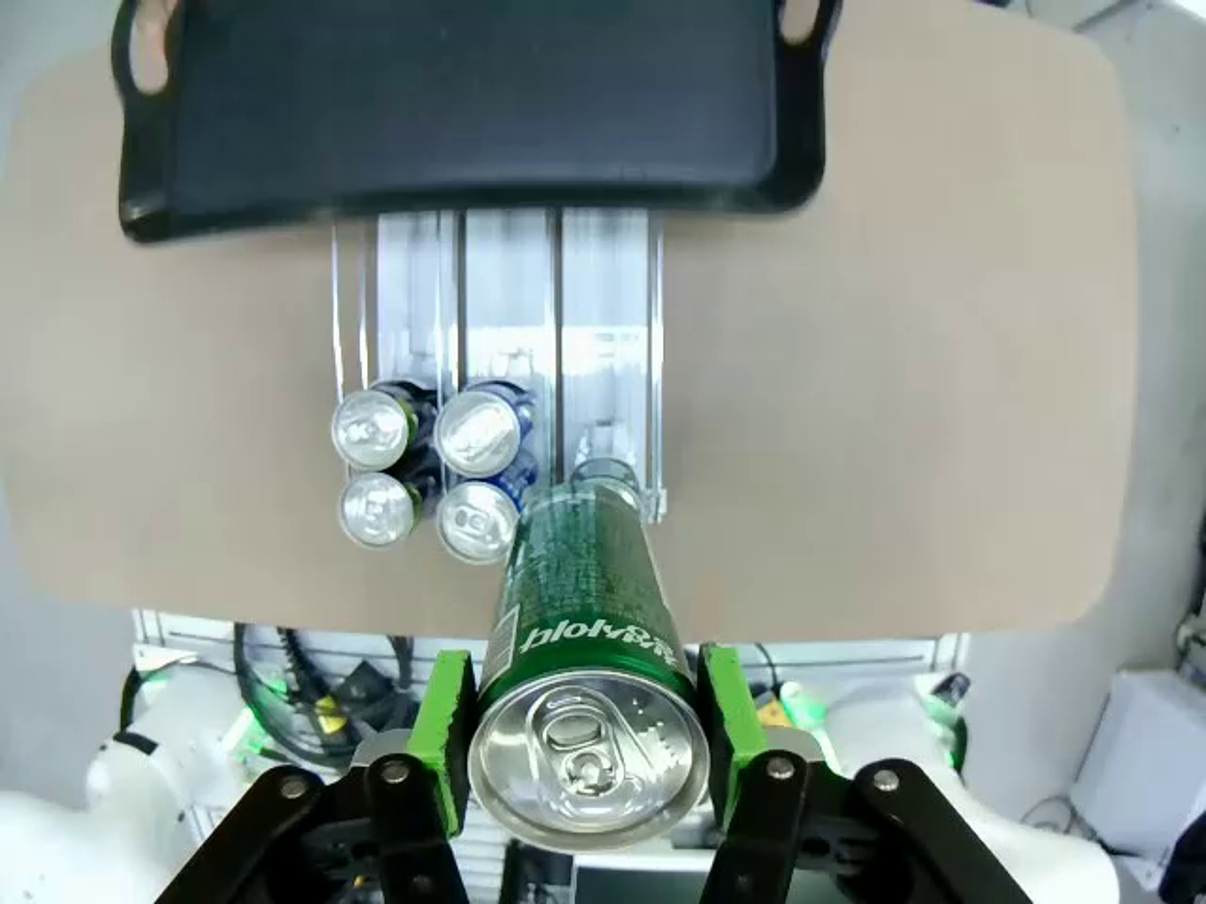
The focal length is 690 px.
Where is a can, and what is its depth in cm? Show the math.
Location: (483, 424)
Edges: (444, 404), (519, 448)
Size in pixels = √((519 - 444)² + (448 - 404)²) = 87 px
Real size ≈ 5.2 cm
Depth = focal length · real size / size in pixels = 690 · 5.2 / 87 = 41.2 cm
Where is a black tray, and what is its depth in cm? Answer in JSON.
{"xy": [298, 108], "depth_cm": 32.9}
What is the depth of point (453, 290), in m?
0.513
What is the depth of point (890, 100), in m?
0.483
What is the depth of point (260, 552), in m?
0.564
